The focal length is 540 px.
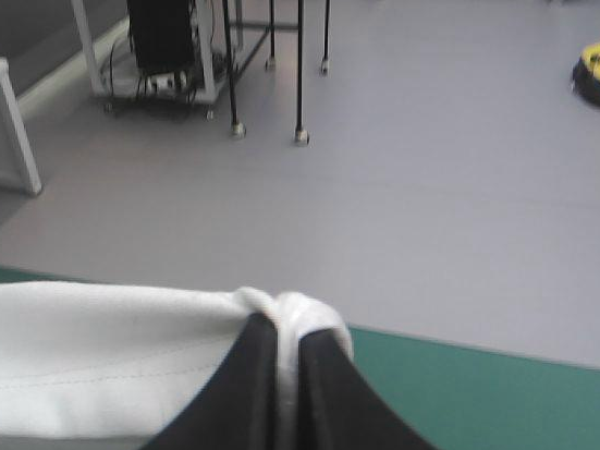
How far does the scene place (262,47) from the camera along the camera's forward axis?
365.1 centimetres

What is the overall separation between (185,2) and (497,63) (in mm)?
1957

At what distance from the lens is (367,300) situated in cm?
189.3

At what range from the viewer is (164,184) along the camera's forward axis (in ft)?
8.04

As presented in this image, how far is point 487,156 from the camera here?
260.8 centimetres

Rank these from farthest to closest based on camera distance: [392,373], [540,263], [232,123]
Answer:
[232,123] > [540,263] > [392,373]

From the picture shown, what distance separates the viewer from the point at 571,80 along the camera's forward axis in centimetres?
325.8

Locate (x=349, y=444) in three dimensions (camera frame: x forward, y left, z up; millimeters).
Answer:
(72, -6, -29)

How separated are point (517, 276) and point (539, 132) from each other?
3.668 feet

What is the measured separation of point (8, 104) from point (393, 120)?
184.1 cm

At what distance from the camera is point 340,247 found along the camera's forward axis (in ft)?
6.90

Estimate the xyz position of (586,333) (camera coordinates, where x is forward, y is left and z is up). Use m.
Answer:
(1.789, -0.917, -0.348)

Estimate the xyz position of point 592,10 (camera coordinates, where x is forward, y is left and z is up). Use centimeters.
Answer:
(415.9, -221.8, 163.0)

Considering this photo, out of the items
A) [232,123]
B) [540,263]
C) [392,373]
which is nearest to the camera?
[392,373]

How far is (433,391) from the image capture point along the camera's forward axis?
69.8 centimetres

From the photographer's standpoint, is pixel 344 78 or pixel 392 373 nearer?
pixel 392 373

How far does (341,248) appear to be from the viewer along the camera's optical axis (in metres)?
2.10

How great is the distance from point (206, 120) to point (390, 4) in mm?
2208

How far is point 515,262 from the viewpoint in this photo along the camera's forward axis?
6.707ft

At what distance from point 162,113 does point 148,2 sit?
584 millimetres

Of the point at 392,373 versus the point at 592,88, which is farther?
the point at 592,88

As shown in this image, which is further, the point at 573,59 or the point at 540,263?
the point at 573,59

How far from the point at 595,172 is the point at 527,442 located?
7.182ft
